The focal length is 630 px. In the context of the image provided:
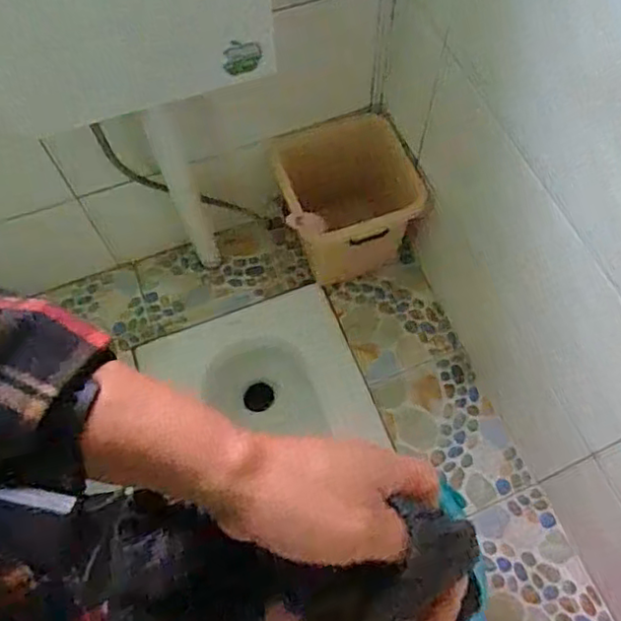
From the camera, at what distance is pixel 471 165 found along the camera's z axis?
1.32 m

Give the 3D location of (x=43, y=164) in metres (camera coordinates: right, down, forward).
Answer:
(-0.439, -0.242, 1.037)

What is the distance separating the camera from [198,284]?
4.711 feet

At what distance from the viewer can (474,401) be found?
1.31m

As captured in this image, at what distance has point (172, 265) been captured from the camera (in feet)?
4.68

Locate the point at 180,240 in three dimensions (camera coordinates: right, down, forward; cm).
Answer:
(-28.8, -15.9, 140.4)

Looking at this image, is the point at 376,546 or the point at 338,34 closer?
the point at 376,546

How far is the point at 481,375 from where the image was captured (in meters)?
1.38

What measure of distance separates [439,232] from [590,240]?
12.62 inches

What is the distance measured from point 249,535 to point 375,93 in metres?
1.04

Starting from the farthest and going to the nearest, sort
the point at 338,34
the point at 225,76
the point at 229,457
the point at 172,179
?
the point at 172,179 > the point at 338,34 > the point at 225,76 > the point at 229,457

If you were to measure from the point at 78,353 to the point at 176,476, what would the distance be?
78 mm

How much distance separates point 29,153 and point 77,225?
330mm

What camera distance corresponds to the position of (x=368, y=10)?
3.414ft

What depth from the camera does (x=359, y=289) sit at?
1.41 meters

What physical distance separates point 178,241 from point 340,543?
117.2 cm

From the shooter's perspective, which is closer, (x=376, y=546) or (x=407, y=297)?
(x=376, y=546)

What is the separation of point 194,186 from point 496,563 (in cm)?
93.2

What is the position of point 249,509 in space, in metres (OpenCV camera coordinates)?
(-0.028, 0.094, 0.310)

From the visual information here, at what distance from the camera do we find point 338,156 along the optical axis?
50.45 inches

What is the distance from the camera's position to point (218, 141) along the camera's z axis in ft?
3.93

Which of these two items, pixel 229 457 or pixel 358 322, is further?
pixel 358 322

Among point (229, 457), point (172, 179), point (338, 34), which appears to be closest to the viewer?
point (229, 457)
